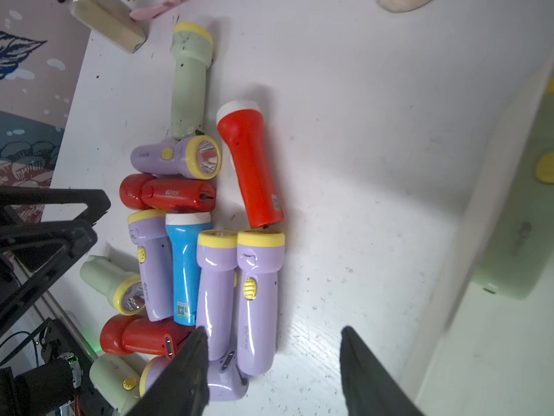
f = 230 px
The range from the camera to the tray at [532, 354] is 158 millimetres.
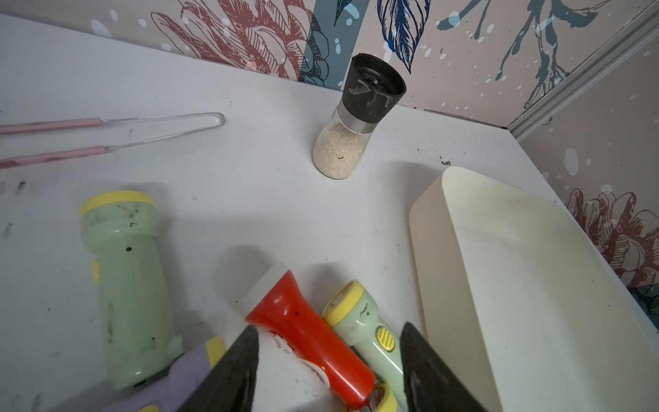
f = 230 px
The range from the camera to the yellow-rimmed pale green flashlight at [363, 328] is 192 millimetres.
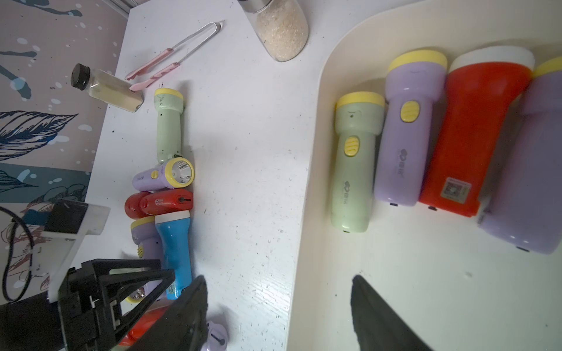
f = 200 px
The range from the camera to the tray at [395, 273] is 186 millimetres.
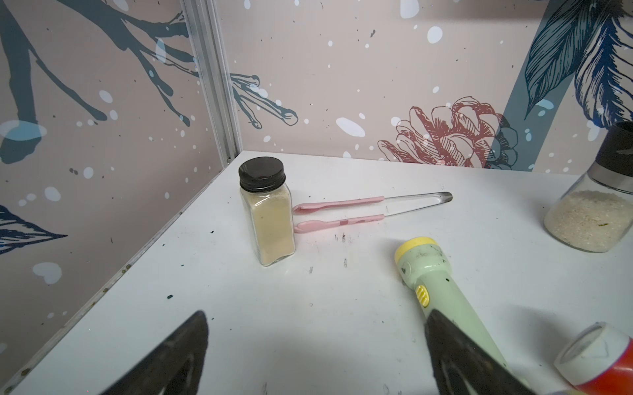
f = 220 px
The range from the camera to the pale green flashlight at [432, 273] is 196 millimetres.
